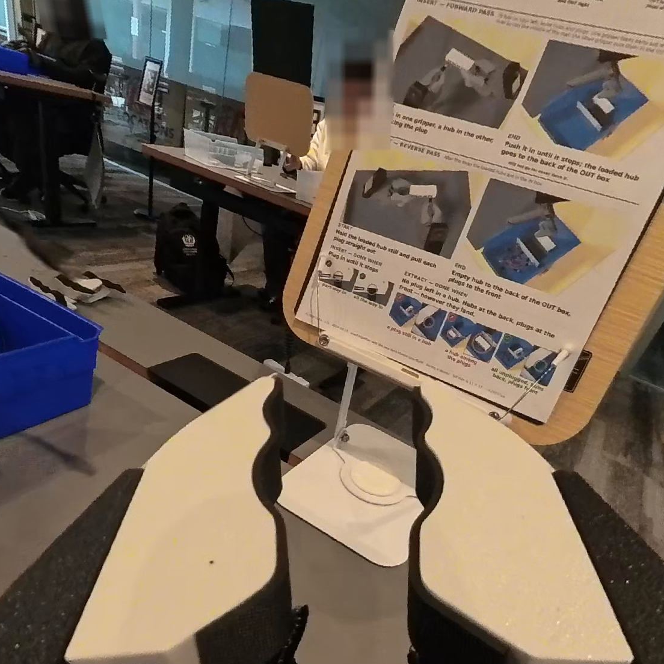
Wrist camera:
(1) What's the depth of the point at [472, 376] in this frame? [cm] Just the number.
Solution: 46.8
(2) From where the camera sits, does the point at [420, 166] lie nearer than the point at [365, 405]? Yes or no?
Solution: Yes
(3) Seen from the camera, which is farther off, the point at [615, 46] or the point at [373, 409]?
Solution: point at [373, 409]
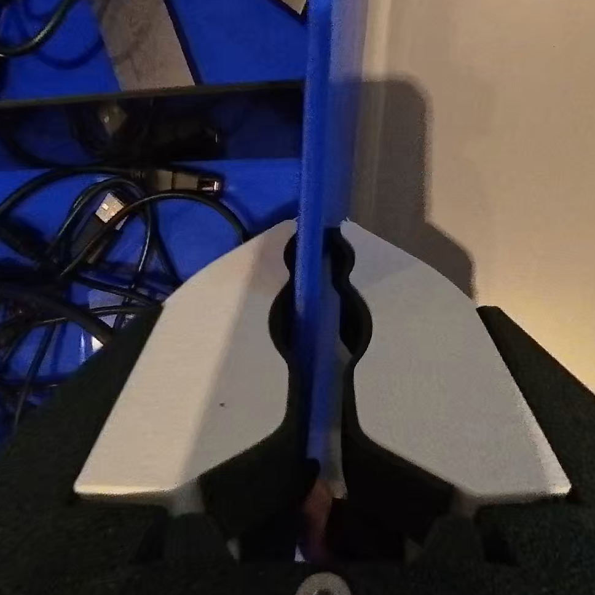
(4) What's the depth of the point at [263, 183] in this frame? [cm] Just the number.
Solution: 19.7
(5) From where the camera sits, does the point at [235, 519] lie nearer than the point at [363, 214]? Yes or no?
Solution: Yes
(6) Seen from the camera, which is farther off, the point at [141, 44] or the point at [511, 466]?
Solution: point at [141, 44]
